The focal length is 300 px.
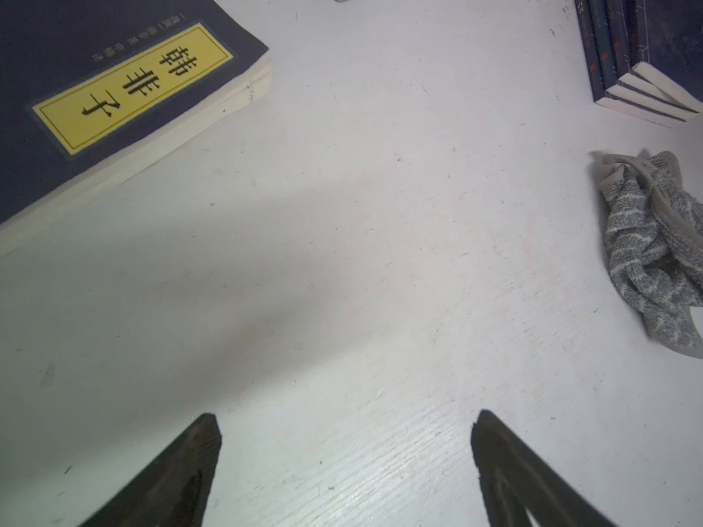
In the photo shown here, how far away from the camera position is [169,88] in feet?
0.490

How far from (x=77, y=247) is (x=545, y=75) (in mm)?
388

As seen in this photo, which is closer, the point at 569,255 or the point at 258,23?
the point at 258,23

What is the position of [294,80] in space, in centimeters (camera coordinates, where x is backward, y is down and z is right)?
(-19.7, -11.5, -3.9)

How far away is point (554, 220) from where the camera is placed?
0.825 ft

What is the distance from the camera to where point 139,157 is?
0.482 ft

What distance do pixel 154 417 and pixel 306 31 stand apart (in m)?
0.241

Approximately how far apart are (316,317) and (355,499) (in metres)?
0.095

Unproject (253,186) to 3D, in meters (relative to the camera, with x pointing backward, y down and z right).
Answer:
(-0.174, -0.043, -0.058)

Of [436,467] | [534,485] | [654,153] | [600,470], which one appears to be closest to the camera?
[534,485]

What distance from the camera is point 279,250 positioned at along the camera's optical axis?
0.567 feet

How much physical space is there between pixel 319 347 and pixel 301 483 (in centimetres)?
6.5

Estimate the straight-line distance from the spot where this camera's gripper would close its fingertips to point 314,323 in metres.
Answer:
0.081

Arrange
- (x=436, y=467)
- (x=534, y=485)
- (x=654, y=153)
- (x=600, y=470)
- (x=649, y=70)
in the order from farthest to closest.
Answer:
(x=654, y=153)
(x=649, y=70)
(x=600, y=470)
(x=436, y=467)
(x=534, y=485)

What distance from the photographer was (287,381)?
0.162m

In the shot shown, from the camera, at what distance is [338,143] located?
198mm

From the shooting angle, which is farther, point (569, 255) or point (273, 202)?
point (569, 255)

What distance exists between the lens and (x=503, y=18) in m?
0.282

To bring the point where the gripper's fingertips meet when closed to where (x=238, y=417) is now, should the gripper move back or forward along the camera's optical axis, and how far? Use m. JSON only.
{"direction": "forward", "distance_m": 0.055}

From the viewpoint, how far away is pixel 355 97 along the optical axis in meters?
0.210

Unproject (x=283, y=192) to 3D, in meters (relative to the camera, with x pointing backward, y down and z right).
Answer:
(-0.180, -0.041, -0.042)

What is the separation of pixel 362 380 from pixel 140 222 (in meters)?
0.145

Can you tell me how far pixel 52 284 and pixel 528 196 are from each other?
313 millimetres

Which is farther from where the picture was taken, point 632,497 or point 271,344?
point 632,497

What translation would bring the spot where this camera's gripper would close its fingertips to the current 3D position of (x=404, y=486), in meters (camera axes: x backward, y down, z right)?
(-0.076, 0.071, 0.031)

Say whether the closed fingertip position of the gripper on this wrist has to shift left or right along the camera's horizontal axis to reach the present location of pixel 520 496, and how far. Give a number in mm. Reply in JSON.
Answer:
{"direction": "right", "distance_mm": 41}

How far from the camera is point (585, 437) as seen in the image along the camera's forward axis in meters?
0.220
